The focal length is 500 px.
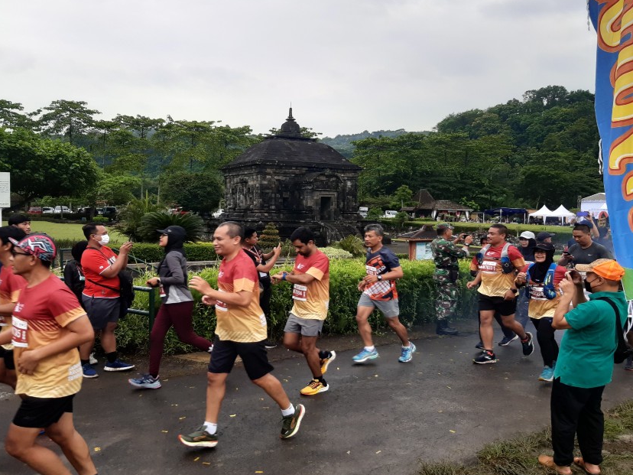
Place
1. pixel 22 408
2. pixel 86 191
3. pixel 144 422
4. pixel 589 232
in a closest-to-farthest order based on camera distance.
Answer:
pixel 22 408 → pixel 144 422 → pixel 589 232 → pixel 86 191

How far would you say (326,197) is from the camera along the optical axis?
3294cm

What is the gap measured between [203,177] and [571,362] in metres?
40.6

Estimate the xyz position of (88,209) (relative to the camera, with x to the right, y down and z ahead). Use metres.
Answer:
(-23.69, -2.94, 51.52)

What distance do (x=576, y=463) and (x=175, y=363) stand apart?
4347 millimetres

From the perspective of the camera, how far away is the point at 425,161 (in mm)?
60569

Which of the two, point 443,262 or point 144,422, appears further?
point 443,262

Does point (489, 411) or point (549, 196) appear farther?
point (549, 196)

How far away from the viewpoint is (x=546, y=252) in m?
5.97

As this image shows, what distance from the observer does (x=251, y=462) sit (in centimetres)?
376

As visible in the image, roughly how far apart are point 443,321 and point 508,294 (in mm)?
1914

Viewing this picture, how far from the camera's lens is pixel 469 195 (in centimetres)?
5836

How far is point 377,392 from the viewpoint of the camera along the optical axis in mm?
5366

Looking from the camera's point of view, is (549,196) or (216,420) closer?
(216,420)

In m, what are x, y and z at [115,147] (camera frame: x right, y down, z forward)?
(-19.91, -8.95, 49.31)

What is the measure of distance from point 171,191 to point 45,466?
132 ft

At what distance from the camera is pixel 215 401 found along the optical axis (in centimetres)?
394

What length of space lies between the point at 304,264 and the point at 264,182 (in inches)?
1050

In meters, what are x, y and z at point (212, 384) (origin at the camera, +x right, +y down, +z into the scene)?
(-0.82, 1.17, 3.96)

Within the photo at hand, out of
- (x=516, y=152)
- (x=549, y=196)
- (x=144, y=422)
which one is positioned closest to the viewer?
(x=144, y=422)

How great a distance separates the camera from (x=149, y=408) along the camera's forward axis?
4.72 meters

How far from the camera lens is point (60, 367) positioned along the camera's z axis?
2910 millimetres

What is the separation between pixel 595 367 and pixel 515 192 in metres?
60.8
